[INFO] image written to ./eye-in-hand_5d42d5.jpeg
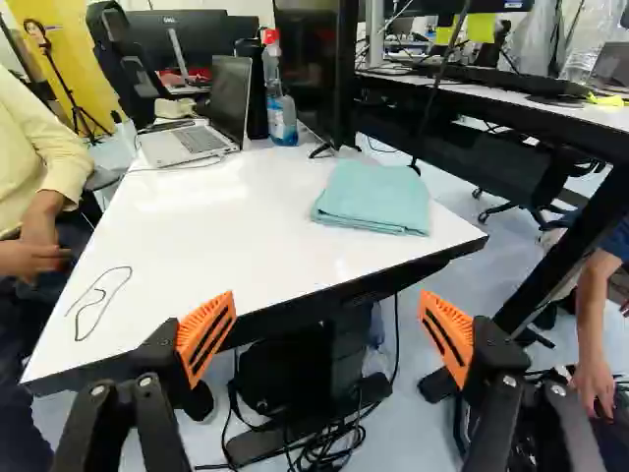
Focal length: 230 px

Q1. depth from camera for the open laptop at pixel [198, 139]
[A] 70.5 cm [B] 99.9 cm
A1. A

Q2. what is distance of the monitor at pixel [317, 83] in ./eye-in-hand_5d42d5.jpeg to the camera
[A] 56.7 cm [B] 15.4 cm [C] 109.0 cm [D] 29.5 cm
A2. A

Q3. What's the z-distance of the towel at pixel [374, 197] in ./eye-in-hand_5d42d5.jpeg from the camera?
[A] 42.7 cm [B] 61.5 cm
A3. A

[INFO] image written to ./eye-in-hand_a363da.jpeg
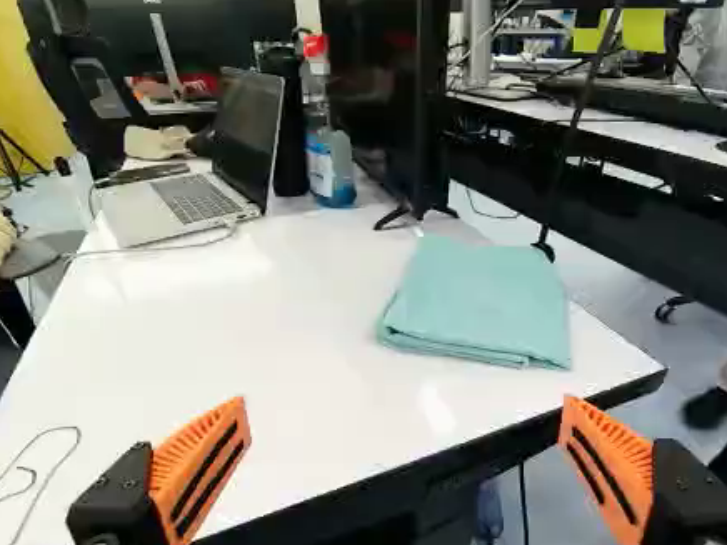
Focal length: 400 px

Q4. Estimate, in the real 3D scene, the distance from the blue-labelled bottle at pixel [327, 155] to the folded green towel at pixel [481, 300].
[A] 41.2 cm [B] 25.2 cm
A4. A

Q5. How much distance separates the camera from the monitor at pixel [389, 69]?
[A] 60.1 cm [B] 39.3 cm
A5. A

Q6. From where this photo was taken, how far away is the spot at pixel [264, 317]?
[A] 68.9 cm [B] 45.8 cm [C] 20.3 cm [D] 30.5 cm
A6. B

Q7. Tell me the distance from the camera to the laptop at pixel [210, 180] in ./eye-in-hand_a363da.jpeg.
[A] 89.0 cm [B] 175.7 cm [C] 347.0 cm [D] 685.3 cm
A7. A

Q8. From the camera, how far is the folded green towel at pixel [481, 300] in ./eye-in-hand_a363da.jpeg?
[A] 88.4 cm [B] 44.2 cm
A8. B

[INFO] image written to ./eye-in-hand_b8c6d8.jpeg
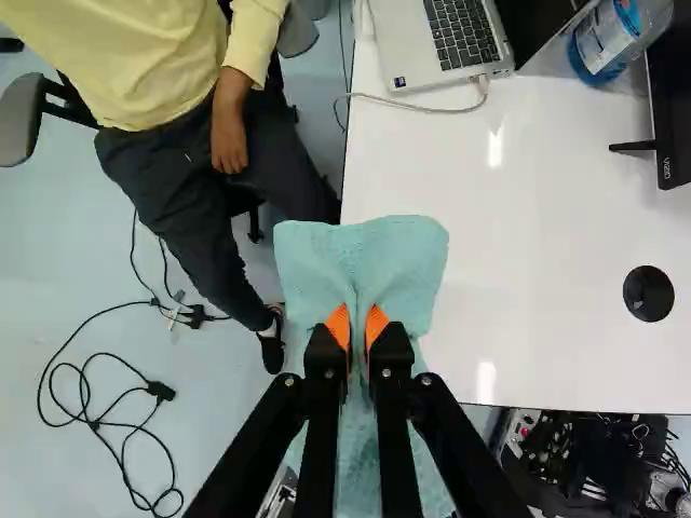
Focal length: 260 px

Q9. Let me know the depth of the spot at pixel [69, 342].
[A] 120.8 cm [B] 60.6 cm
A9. A

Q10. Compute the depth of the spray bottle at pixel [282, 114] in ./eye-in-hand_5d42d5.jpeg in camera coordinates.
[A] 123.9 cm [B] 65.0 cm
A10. B

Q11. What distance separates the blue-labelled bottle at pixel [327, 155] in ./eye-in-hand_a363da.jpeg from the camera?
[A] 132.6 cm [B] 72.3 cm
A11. B

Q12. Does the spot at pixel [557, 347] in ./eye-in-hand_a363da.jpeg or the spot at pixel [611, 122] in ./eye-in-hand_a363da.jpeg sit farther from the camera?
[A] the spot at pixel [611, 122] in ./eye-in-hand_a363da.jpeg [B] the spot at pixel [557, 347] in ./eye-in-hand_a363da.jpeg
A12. A

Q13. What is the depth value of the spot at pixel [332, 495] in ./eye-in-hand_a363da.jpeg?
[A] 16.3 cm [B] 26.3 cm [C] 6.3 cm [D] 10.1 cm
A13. B

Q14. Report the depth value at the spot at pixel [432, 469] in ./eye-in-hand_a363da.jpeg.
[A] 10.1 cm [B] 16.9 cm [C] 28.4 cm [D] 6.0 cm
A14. C

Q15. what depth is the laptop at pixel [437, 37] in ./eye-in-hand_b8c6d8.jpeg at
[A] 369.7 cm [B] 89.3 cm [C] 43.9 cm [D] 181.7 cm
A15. C

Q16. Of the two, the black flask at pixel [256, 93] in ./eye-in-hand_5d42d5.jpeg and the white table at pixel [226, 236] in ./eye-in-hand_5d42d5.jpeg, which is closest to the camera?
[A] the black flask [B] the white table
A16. B

